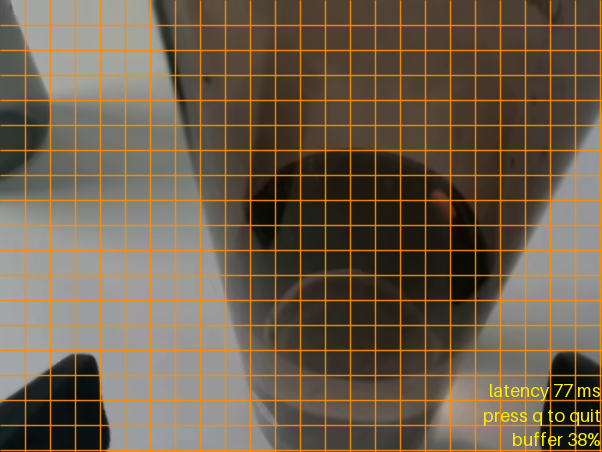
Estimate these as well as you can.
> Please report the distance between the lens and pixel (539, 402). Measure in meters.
It's about 0.188 metres away.
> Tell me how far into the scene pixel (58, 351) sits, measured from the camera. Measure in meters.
Maybe 0.195 metres.
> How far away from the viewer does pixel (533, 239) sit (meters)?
0.225 metres, roughly.
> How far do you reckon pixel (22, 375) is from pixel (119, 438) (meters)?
It comes to 0.040 metres.
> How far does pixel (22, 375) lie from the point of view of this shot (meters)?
Estimated at 0.190 metres.
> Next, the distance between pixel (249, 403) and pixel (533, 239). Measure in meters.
I get 0.125 metres.
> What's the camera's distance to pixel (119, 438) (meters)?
Close to 0.179 metres.
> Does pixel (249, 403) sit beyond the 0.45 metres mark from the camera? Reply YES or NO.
NO
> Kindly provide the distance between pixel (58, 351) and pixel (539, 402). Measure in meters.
Estimated: 0.160 metres.
